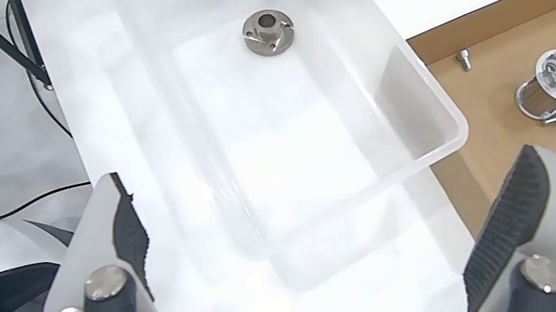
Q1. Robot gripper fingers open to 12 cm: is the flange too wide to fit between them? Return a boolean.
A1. false

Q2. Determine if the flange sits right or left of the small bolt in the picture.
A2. left

